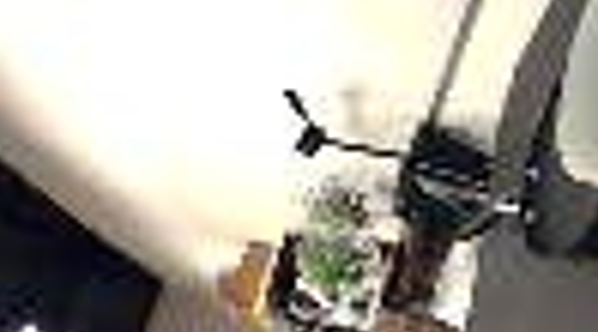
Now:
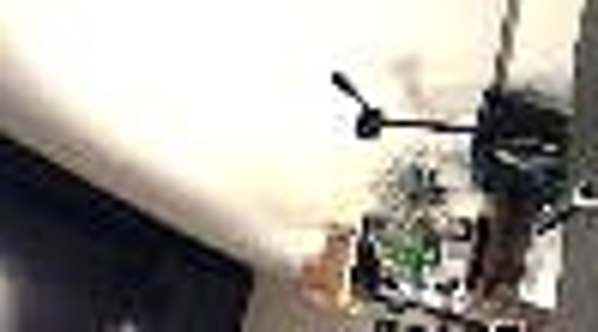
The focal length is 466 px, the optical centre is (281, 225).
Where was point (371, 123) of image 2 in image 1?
[312, 140]
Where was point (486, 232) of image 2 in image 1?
[401, 255]
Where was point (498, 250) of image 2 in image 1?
[414, 270]
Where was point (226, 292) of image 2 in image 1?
[131, 302]
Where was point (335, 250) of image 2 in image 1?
[252, 263]
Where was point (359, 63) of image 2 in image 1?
[308, 85]
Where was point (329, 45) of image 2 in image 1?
[285, 62]
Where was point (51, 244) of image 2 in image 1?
out of view
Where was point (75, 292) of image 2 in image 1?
out of view
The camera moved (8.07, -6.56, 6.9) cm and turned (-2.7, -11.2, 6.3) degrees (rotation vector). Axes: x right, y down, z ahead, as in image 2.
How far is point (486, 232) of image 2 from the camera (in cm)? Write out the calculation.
Match in image 1: (401, 255)
Lens distortion: too large to triangulate
Depth ≈ 156.6 cm
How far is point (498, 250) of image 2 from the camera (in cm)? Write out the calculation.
Match in image 1: (414, 270)
Lens distortion: too large to triangulate
Depth ≈ 151.9 cm
